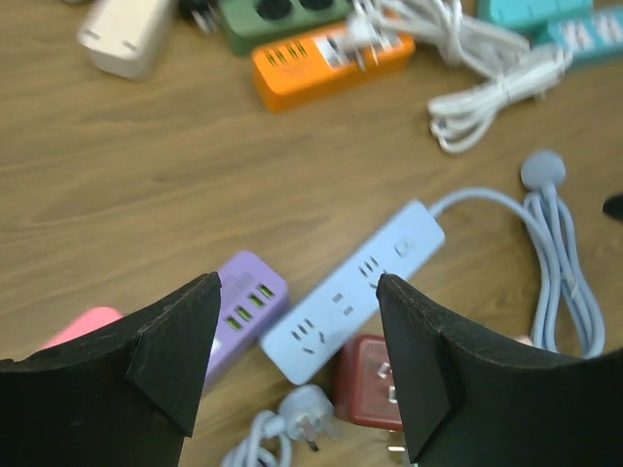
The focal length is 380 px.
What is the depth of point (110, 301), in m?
0.286
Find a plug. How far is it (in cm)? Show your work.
Position in the image: (306, 411)
Endpoints: (286, 433), (330, 403)
Span in pixels = sqrt((330 - 286)^2 + (433 - 403)^2) = 53 px
Real span: about 3.6 cm
Distance from the camera = focal length * real span / span in pixels = 380 * 3.6 / 53 = 25.8 cm
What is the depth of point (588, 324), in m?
0.301
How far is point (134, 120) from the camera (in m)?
0.333
